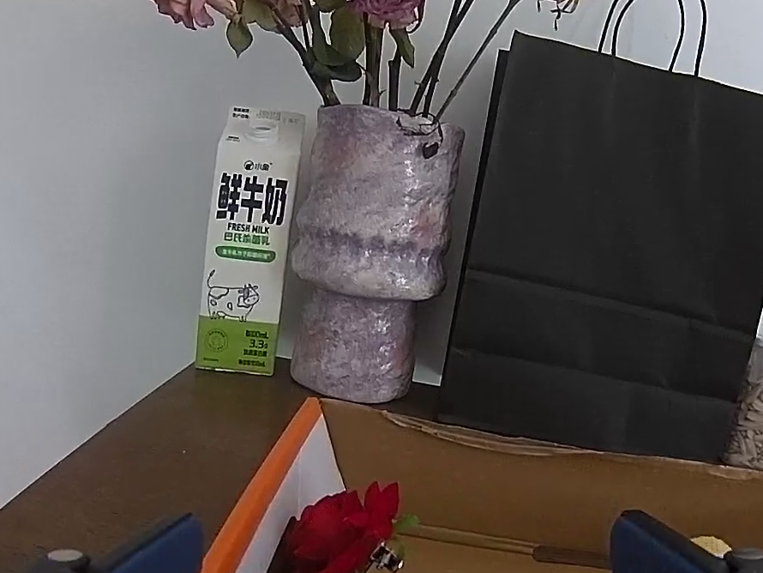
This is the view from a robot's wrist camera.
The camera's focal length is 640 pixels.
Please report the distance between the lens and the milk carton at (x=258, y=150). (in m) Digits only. 0.515
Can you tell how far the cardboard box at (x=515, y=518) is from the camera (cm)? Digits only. 34.7
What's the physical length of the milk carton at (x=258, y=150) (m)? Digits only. 0.235
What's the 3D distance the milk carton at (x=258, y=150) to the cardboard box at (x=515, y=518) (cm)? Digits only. 36.6
